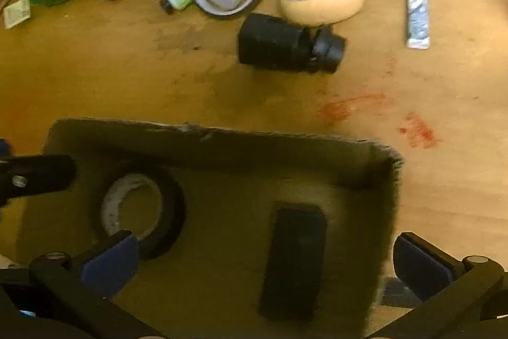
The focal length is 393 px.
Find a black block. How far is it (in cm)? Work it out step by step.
Pixel: (294, 259)
Edges: (267, 258), (323, 267)
Span in the image = √((323 - 267)² + (267 - 258)²) = 57 px
Physical span ≈ 3.6 cm
Distance from the camera = focal length · physical span / span in the image = 393 · 3.6 / 57 = 24.8 cm
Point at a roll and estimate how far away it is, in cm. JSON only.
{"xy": [141, 213], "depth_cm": 28.5}
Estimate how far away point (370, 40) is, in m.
0.30
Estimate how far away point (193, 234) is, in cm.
26.9
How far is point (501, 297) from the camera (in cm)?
7.7
